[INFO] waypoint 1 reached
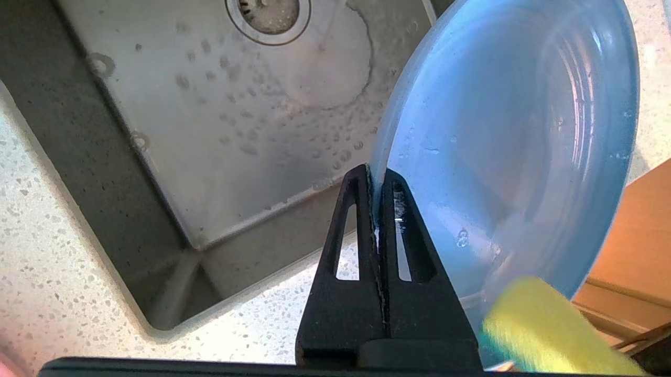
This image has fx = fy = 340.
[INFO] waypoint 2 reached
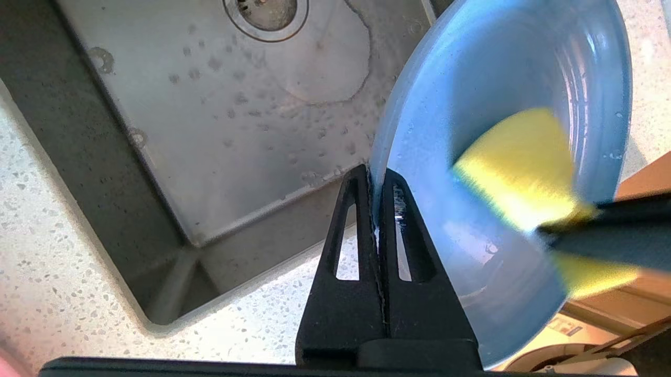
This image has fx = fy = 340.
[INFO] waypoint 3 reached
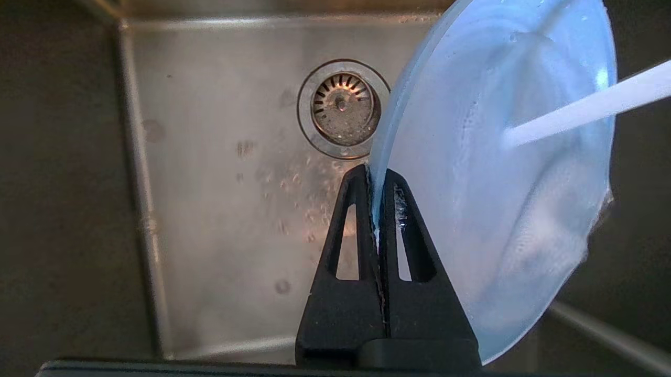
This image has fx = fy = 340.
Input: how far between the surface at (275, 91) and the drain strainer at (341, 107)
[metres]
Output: 0.077 metres
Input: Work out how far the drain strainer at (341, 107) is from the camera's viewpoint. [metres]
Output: 0.398 metres
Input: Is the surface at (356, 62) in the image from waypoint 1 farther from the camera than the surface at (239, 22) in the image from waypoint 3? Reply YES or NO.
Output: YES
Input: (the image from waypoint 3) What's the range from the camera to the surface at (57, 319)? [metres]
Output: 0.230 metres
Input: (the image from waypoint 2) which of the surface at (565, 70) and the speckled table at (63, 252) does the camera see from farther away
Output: the speckled table at (63, 252)
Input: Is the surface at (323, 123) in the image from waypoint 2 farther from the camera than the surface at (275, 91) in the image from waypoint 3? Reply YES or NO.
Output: YES
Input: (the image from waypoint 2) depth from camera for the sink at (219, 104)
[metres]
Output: 0.455 metres
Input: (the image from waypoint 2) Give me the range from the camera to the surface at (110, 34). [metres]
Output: 0.412 metres
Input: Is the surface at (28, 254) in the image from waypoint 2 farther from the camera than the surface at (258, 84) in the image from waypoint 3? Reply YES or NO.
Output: NO
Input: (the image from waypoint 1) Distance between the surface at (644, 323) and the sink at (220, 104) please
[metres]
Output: 1.312 metres
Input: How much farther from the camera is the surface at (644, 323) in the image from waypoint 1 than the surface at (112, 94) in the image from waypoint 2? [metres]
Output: 0.593 metres
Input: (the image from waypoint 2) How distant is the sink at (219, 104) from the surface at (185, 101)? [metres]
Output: 0.042 metres
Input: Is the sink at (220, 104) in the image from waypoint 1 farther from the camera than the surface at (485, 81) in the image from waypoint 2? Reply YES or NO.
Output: YES
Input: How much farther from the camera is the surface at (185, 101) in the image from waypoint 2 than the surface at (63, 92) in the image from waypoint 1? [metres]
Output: 0.130 metres
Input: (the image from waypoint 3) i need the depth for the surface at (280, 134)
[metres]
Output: 0.388 metres
